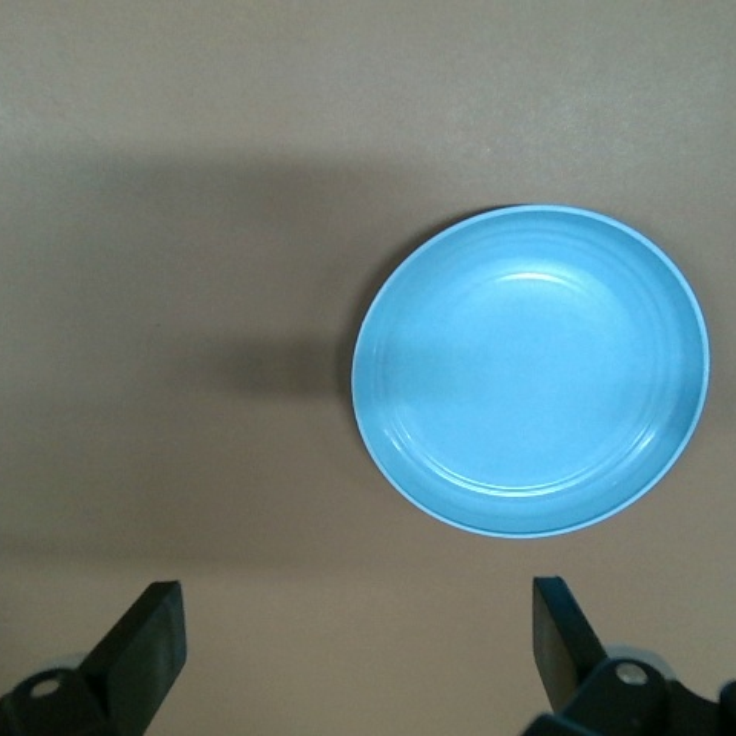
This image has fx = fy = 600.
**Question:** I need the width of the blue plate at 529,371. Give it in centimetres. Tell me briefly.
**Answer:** Around 19.5 cm, I'd say.

